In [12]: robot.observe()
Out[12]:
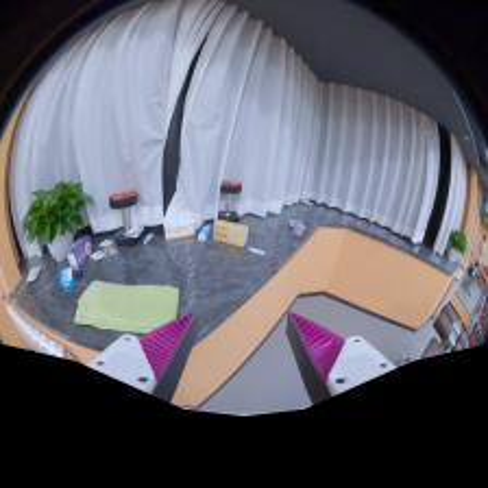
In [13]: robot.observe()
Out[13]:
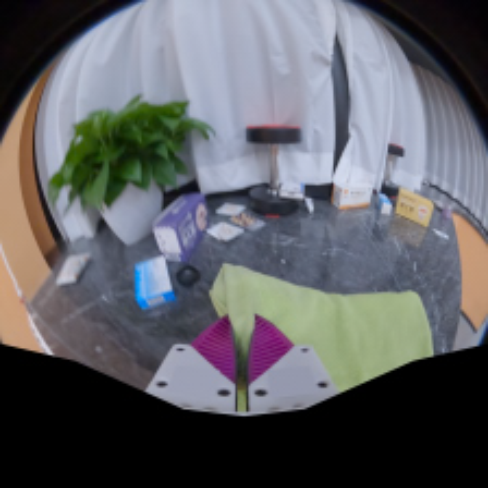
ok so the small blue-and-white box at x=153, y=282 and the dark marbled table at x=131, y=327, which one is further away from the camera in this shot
The small blue-and-white box

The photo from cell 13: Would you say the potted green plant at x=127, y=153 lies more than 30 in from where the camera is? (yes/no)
No

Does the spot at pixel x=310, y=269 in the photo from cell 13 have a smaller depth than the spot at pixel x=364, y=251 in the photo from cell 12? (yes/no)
Yes

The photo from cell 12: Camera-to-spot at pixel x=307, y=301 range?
About 76.6 in

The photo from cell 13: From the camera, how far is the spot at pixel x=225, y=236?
About 19.0 in

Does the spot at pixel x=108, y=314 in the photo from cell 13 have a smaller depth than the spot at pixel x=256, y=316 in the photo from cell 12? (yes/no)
Yes

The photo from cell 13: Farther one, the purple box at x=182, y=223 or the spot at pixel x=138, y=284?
The purple box at x=182, y=223

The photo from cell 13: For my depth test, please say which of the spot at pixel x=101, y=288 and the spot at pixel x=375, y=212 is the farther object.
The spot at pixel x=375, y=212

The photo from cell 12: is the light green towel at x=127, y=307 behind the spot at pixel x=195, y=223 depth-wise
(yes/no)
No

